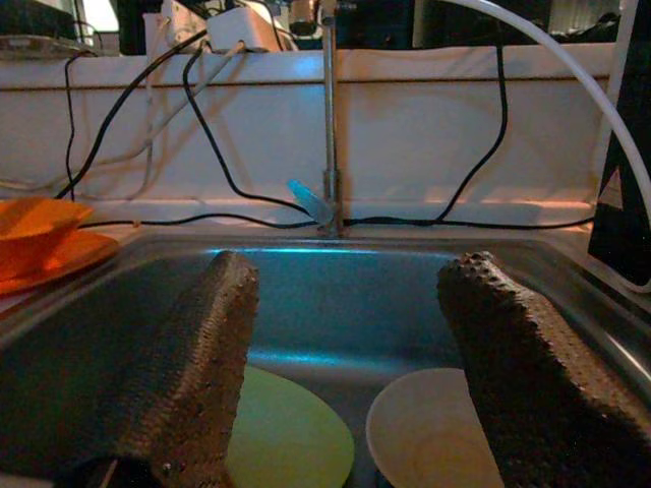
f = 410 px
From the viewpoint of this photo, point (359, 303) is 52.0 cm away.
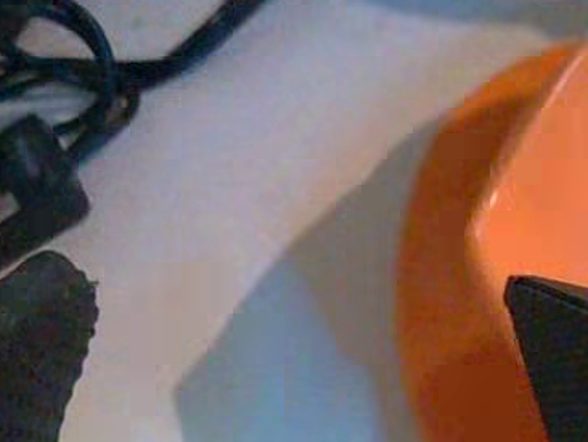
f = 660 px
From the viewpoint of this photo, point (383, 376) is 20.8 cm away.
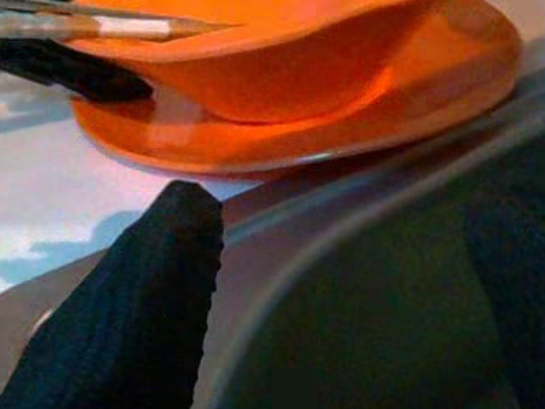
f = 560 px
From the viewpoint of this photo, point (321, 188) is 20.7 cm away.
